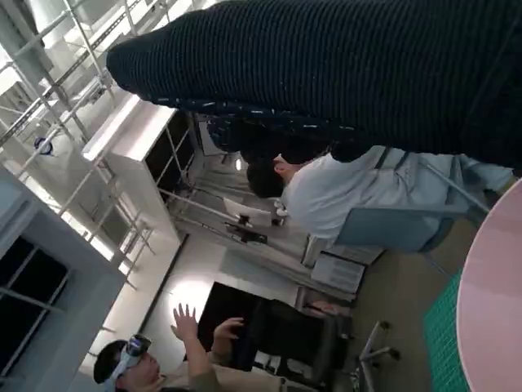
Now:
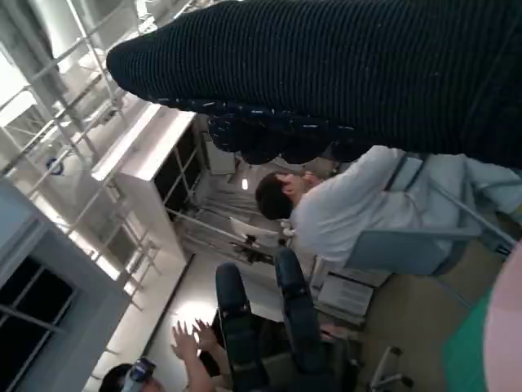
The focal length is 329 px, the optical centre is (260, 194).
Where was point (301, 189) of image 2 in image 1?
[292, 168]
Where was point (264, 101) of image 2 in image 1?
on the gripper
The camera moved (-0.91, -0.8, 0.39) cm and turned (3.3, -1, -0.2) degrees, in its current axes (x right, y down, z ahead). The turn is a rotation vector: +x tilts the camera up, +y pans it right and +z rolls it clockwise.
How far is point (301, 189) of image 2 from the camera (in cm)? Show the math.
In image 1: (292, 168)
Lens distortion: small
With the camera's turn undone = (292, 168) rotated by (-3.3, 1, 0.2) degrees = (298, 187)
Parallax in x = 298 - 301 = -3 px, too small to triangulate
Depth ≈ 120.2 cm
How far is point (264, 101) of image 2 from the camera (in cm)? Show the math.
In image 1: it moves with the camera, so can't triangulate
Depth ≈ 7.2 cm
